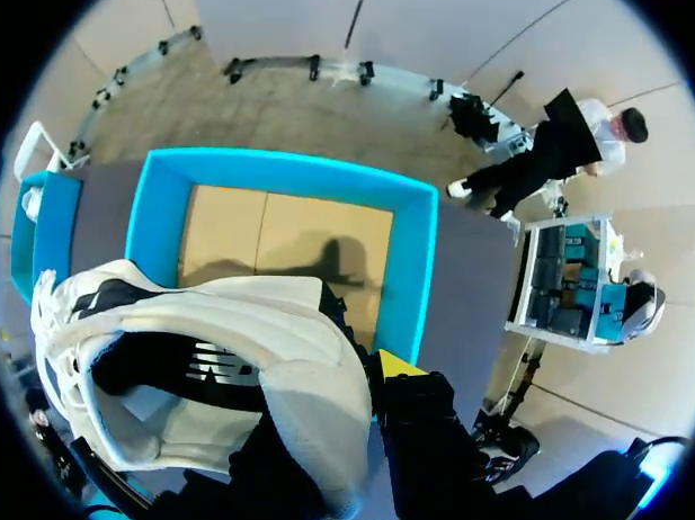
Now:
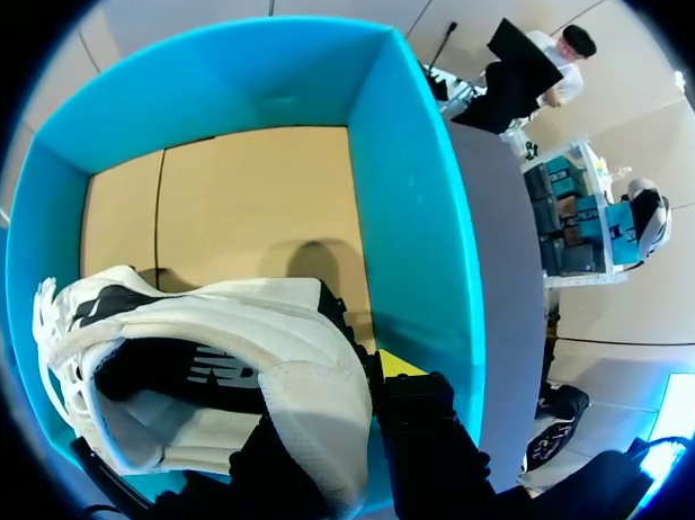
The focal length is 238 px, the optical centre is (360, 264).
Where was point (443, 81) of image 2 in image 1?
[497, 123]
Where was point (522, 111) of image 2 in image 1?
[558, 175]
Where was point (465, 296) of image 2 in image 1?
[412, 341]
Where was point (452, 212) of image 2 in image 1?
[417, 309]
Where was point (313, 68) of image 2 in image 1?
[381, 191]
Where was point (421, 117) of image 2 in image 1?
[423, 261]
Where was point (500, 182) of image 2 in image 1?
[489, 262]
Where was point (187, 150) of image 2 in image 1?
[285, 199]
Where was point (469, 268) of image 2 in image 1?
[416, 332]
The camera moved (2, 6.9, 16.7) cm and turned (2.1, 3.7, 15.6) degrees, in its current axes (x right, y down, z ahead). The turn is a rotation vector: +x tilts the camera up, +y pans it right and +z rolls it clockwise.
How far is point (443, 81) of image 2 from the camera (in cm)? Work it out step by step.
Same point in image 1: (497, 123)
Lens distortion: too large to triangulate
Depth ≈ 115.8 cm
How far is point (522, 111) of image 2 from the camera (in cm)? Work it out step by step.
Same point in image 1: (558, 175)
Lens distortion: too large to triangulate
Depth ≈ 86.9 cm
